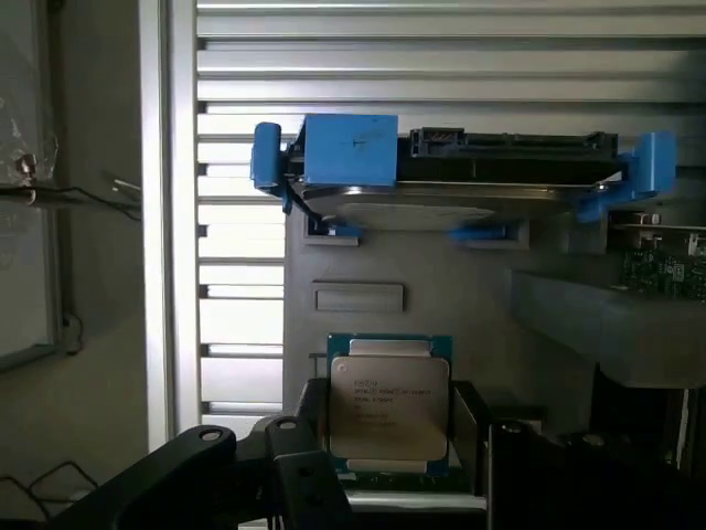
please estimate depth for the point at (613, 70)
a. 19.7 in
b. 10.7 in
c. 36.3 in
b
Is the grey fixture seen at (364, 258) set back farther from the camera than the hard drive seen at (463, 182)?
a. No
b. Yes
b
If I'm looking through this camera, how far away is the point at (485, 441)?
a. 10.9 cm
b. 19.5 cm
a
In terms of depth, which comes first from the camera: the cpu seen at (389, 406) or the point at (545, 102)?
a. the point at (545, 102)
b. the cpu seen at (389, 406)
b
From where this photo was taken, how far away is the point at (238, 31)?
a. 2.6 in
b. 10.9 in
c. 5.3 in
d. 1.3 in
b
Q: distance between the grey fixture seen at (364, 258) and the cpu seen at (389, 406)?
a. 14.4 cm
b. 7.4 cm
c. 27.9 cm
a
